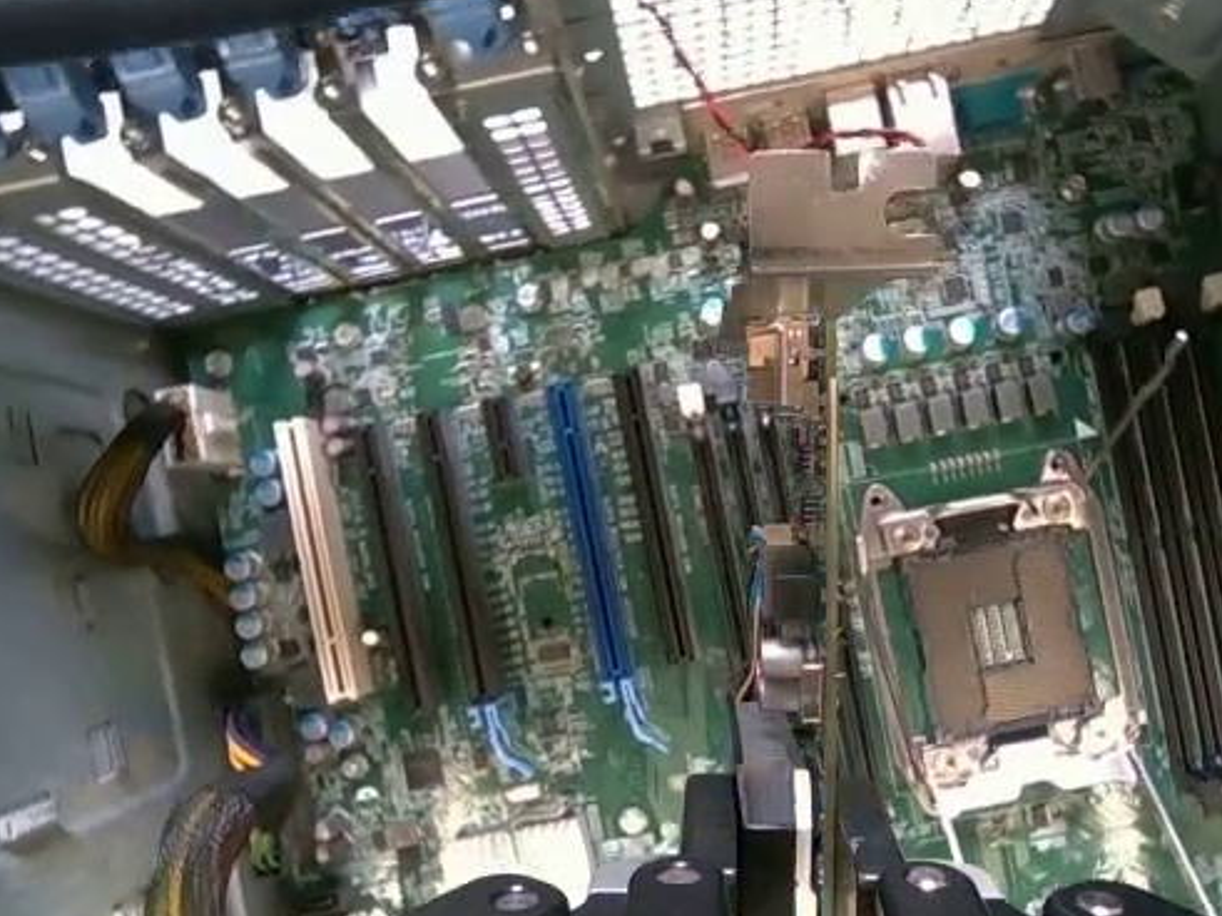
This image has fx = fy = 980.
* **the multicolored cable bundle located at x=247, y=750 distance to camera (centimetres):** 27.2
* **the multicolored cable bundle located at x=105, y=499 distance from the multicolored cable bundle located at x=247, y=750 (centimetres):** 7.9
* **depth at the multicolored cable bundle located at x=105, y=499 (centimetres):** 23.9
